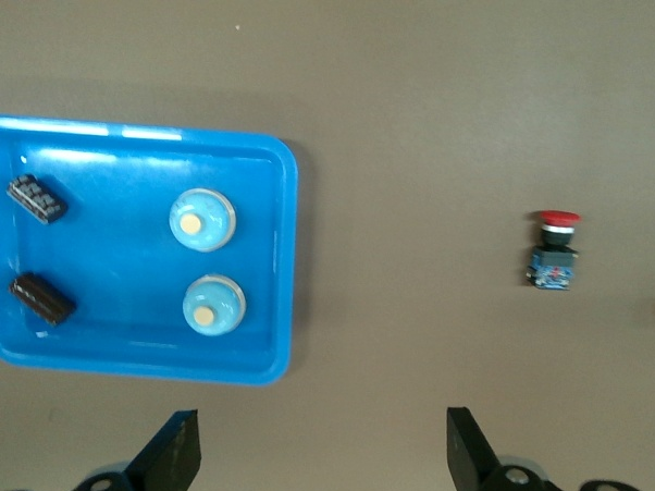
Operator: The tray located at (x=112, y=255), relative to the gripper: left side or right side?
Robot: Left
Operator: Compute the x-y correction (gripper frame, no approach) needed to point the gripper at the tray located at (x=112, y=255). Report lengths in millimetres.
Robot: Left: 248 millimetres, up: 34 millimetres
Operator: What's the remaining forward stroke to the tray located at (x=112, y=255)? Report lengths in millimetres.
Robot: Around 304 millimetres
